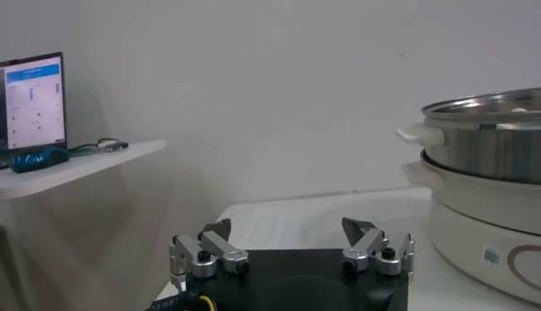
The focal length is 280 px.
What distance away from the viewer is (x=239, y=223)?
0.641 metres

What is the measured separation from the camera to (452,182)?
1.117 feet

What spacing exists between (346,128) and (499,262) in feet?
1.424

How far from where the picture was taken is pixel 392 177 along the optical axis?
70.0 centimetres

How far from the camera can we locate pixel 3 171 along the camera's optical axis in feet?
1.651

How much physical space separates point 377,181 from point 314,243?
0.292m

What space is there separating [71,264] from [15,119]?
0.507m

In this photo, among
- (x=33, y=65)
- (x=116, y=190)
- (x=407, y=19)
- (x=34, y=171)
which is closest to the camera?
(x=34, y=171)

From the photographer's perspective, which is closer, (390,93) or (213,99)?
(390,93)

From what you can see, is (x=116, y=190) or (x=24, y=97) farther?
(x=116, y=190)

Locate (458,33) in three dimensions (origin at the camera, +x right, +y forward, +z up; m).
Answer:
(0.408, 0.605, 0.274)

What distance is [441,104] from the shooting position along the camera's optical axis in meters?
0.465

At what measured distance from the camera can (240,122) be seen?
0.731 metres

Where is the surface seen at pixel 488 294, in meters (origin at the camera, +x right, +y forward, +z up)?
(0.261, 0.334, -0.165)

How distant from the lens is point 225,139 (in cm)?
74.8

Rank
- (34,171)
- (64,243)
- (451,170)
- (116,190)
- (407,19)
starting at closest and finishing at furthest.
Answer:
(451,170), (34,171), (407,19), (116,190), (64,243)

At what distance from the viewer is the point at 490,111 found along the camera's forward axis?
0.471 m

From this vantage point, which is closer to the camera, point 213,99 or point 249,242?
point 249,242

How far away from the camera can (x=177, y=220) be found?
2.710 ft

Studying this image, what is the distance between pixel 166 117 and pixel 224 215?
0.315m

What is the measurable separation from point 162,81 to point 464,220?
28.51 inches

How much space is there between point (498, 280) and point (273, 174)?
1.686 ft

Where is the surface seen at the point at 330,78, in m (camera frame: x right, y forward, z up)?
(0.140, 0.670, 0.193)
